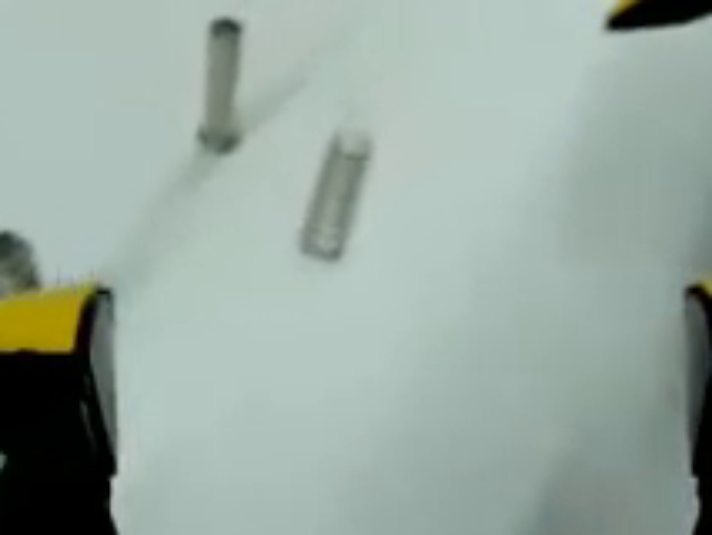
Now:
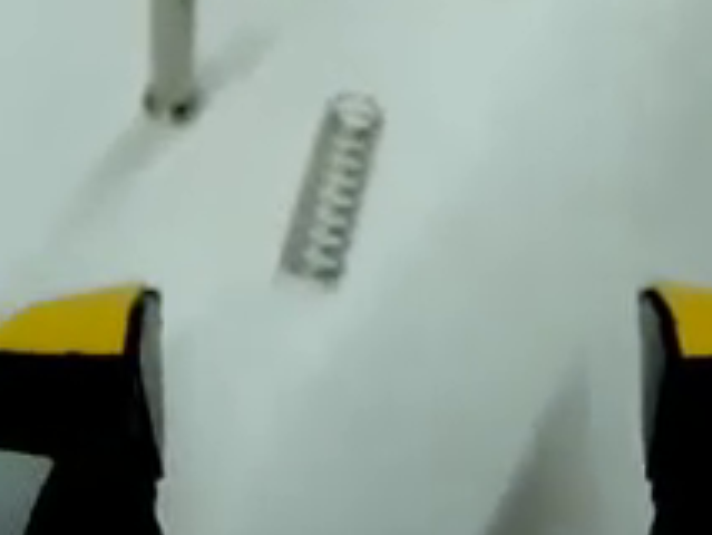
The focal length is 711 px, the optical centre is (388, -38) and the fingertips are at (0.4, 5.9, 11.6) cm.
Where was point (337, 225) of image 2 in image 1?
[341, 226]
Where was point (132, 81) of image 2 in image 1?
[186, 123]
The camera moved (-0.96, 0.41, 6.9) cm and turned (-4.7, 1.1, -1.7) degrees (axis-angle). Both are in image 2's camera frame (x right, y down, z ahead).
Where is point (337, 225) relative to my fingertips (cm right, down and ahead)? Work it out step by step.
Same point in image 1: (341, 226)
Lens distortion: small
Corrected for the turn = (341, 226) rotated by (4.7, -1.1, 1.7) degrees = (322, 160)
Disparity in y = 160 - 225 = -65 px
Pixels from centre = 160 - (-38) = 198 px
Depth = (focal length * move down - pixels from centre * move ahead) / disparity = (711 * 0.41 - 198 * 6.9) / (-65) = (291.51 - 1366.2) / (-65) = -1074.69 / (-65) = 16.5 cm
Right of the camera ~ -1.3 cm
Down from the camera ~ 6.5 cm
Offset = (right, down, depth) - fingertips = (-1.3, 6.5, 16.5) - (0.4, 5.9, 11.6) = (-1.7, 0.6, 4.9) cm
Between the fingers? no
